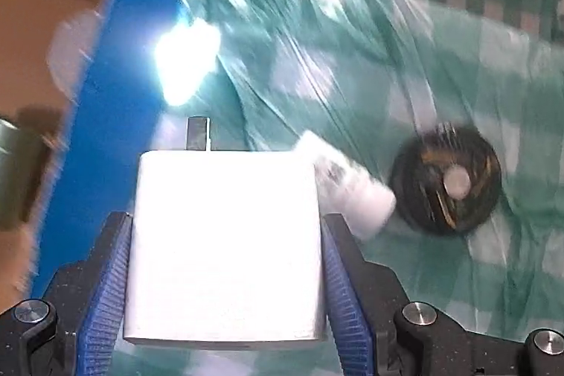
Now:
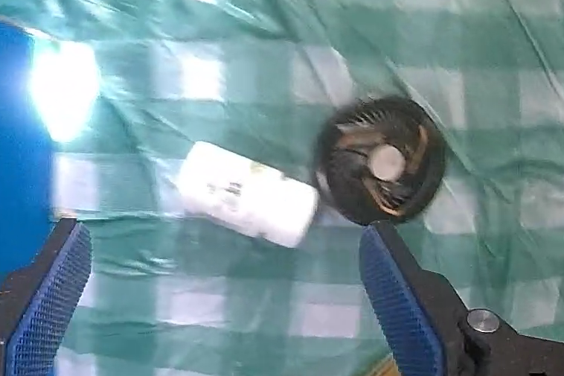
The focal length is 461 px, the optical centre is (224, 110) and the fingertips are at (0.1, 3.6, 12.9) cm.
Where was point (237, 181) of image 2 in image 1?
[338, 169]
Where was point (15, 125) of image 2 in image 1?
[136, 80]
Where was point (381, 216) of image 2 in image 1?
[440, 228]
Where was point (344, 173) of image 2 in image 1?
[421, 184]
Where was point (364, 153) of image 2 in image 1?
[441, 170]
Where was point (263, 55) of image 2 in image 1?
[368, 73]
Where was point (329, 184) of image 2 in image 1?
[405, 192]
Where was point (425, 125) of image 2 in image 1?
[491, 159]
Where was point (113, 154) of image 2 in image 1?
[220, 126]
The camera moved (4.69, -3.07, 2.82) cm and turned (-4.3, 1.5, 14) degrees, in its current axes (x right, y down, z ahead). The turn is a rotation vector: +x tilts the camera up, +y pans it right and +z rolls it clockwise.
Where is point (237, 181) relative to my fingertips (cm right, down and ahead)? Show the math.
In image 1: (338, 169)
Lens distortion: small
Without the rotation = (338, 169) rotated by (4.3, -1.5, -14) degrees = (331, 107)
Disparity in x = 331 - 237 = 94 px
Pixels from centre = 331 - 224 = 107 px
Depth = (focal length × move right - pixels from centre × move ahead) / disparity = (461 × 4.69 - 107 × 2.82) / 94 = (2162.09 - 301.74) / 94 = 1860.35 / 94 = 19.8 cm
Right of the camera = (x - centre x) × depth / focal length = (237 - 224) × 19.8 / 461 = 0.6 cm
Down from the camera = (y - centre y) × depth / focal length = (181 - 110) × 19.8 / 461 = 3.0 cm
Offset = (right, down, depth) - fingertips = (0.6, 3.0, 19.8) - (0.1, 3.6, 12.9) = (0.5, -0.6, 6.9) cm
Between the fingers? no
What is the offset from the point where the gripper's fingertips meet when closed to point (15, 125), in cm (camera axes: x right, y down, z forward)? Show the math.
In image 1: (136, 80)
Lens distortion: too large to triangulate
Estimated depth ≈ 19.3 cm
Right of the camera ≈ -9.4 cm
Down from the camera ≈ 0.7 cm
Offset = (right, down, depth) - fingertips = (-9.4, 0.7, 19.3) - (0.1, 3.6, 12.9) = (-9.5, -2.9, 6.4) cm
Between the fingers? no
